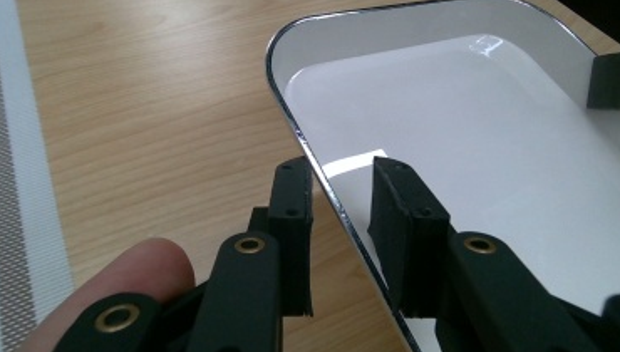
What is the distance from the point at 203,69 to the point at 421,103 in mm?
142

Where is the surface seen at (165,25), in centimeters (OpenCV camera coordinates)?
(-10.3, -10.6, 25.4)

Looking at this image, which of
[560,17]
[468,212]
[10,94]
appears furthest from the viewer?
[560,17]

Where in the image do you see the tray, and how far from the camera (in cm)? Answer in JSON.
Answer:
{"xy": [476, 118], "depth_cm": 17.4}

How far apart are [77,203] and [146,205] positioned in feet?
0.10

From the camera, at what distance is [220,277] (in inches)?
2.44

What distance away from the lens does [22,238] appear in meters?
0.16

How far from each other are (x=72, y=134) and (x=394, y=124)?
0.551ft

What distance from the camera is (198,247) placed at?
16.9 cm

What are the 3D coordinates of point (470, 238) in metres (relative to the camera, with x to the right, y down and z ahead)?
(0.032, 0.012, 0.072)

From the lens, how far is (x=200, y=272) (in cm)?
16.3

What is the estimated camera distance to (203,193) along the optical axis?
0.18m

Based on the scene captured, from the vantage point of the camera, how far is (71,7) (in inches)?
9.89

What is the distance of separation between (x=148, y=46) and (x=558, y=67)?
0.24 meters

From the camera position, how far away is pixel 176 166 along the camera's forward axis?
19.1 cm

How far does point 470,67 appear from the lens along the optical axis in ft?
0.61

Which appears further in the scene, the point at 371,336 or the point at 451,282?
the point at 371,336

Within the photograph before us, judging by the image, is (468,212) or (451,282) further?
(468,212)
